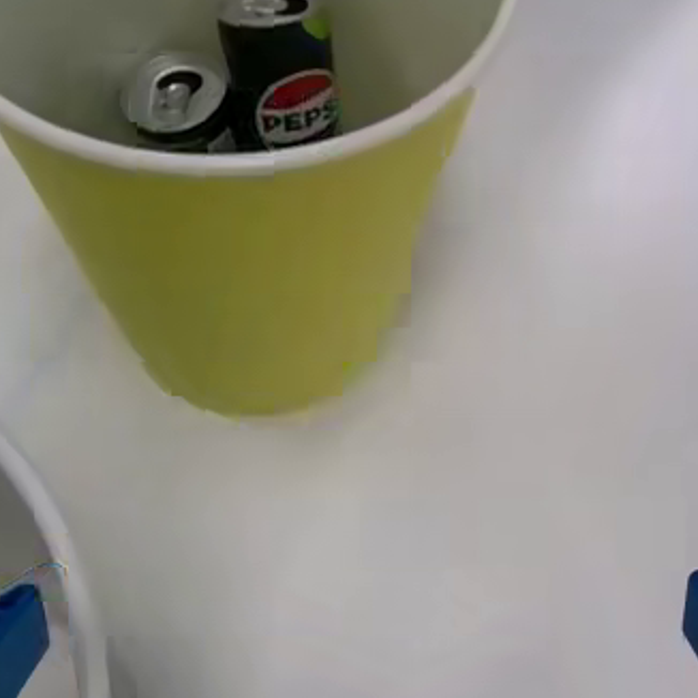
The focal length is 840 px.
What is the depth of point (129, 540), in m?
0.419
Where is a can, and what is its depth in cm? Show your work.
Pixel: (279, 50)
Edge pixels: (229, 70), (330, 50)
Size in the image = sqrt((330 - 229)^2 + (70 - 50)^2) = 103 px
Actual size: about 4.6 cm
Distance from the camera = focal length * actual size / size in the image = 840 * 4.6 / 103 = 37.5 cm
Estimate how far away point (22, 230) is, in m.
0.504
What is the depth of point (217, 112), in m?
0.377
